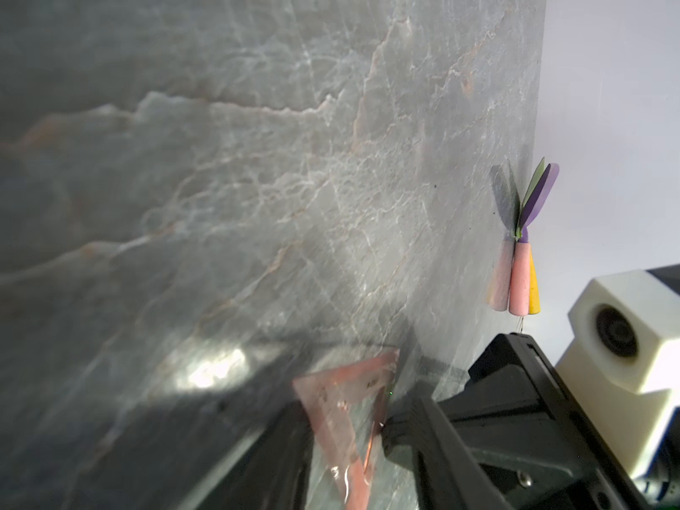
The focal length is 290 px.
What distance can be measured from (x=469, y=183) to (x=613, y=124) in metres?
0.351

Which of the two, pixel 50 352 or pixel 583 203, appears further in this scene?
pixel 583 203

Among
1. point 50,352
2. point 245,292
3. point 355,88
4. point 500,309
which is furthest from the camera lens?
point 500,309

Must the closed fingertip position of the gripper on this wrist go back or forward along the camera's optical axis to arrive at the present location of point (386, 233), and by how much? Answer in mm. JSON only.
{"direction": "forward", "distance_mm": 30}

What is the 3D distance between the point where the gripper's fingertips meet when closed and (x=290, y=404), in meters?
0.022

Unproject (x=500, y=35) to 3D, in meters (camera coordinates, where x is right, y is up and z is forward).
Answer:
(0.126, 0.161, 0.215)

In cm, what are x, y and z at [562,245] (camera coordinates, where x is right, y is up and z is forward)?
(37.7, 1.5, 46.3)

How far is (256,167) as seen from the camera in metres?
0.073

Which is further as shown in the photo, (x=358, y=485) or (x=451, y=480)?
(x=358, y=485)

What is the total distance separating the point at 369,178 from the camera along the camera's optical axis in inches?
4.36

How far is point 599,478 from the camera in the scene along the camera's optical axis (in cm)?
10.6

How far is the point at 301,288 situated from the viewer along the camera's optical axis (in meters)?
0.091

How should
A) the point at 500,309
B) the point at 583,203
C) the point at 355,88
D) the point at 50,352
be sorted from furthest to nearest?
the point at 583,203 > the point at 500,309 > the point at 355,88 > the point at 50,352

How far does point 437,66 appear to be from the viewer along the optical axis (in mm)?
140

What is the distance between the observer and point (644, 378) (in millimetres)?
84

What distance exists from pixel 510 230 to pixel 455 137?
23.2 centimetres

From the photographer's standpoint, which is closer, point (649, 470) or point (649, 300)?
point (649, 300)

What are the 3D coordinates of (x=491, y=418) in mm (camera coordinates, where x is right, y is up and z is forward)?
(66, -66, 122)

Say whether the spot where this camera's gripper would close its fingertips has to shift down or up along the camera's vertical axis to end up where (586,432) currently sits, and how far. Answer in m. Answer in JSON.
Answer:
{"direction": "down", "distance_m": 0.023}

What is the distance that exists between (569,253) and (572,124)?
0.195 m

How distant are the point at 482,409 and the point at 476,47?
0.199 metres

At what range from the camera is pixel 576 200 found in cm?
42.9

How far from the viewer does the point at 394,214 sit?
0.129 metres

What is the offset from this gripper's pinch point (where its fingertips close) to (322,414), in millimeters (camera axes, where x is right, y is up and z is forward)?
(-12, -6, 12)

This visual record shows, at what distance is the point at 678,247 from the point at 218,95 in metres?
0.609

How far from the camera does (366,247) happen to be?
115 millimetres

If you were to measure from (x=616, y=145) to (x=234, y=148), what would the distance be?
0.531 m
